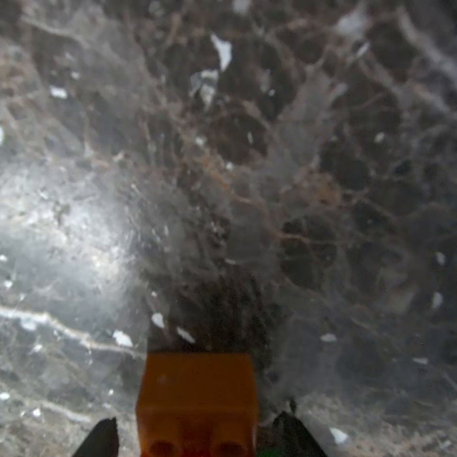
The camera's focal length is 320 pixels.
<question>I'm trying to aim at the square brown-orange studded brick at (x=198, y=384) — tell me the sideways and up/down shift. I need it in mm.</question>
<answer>1 mm right; 20 mm up</answer>
